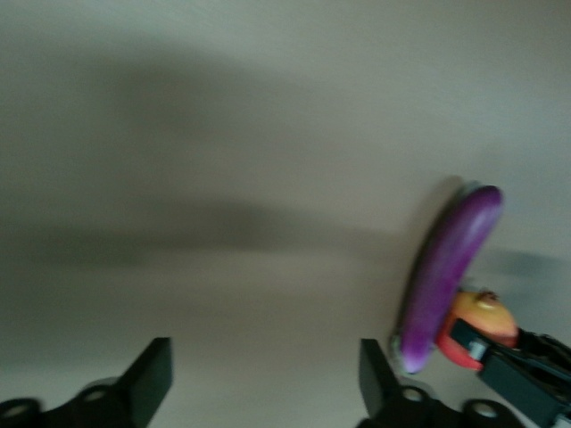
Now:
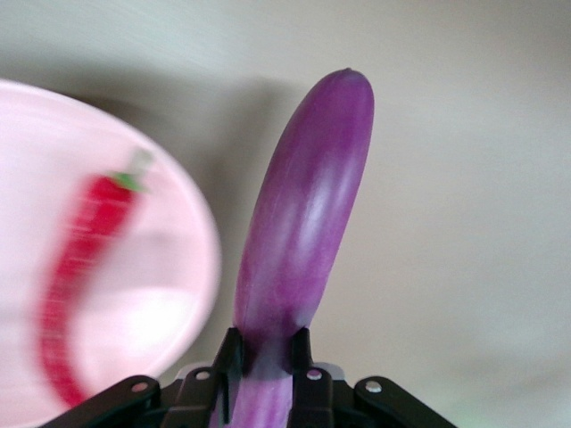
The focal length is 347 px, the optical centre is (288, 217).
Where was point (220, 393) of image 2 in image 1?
on the gripper
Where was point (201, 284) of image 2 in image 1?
out of view
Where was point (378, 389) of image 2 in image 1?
on the gripper
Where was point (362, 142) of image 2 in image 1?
moved
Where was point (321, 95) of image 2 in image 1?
moved
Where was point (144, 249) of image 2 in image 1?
out of view
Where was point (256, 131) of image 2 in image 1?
out of view
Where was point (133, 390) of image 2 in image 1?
on the gripper
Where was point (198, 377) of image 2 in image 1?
on the gripper
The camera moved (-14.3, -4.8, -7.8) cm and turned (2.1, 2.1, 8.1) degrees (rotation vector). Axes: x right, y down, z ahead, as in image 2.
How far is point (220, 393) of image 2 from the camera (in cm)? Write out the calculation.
In image 1: it moves with the camera, so can't triangulate
Estimated depth ≈ 11.6 cm
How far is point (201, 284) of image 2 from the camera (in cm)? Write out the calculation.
In image 1: out of view, so can't triangulate
Estimated depth ≈ 22.3 cm
